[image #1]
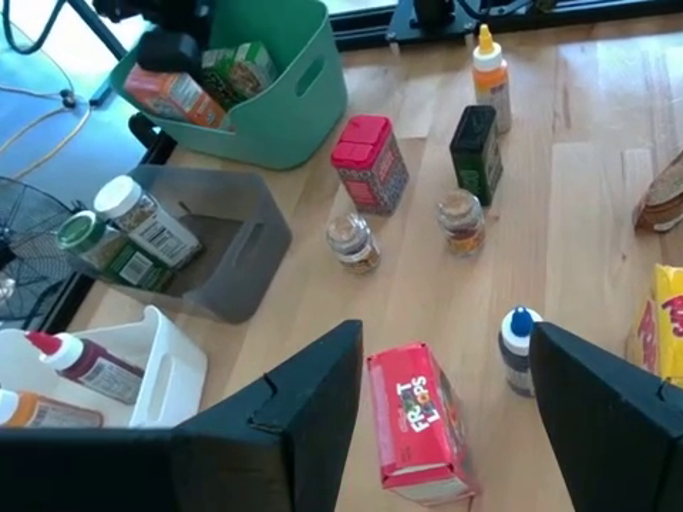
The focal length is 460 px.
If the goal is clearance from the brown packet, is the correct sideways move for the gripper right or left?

left

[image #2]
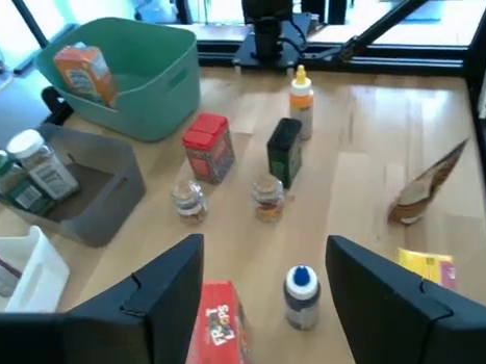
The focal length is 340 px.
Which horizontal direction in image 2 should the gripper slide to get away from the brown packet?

left

